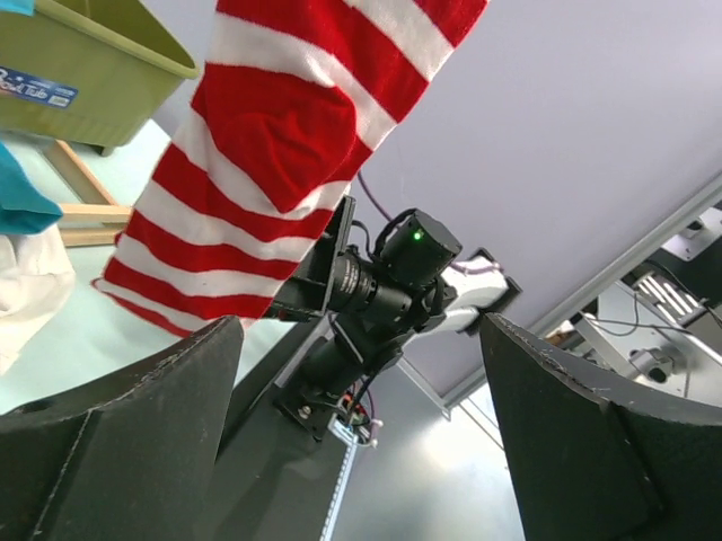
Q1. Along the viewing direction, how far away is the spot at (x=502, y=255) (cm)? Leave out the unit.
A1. 81.2

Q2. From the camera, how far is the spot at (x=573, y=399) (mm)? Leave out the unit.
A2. 86

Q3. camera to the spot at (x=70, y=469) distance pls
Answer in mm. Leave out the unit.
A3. 62

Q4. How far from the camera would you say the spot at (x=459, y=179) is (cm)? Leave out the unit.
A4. 78.5

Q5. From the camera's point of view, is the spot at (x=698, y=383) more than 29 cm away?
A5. Yes.

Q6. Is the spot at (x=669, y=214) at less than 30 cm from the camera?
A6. No.

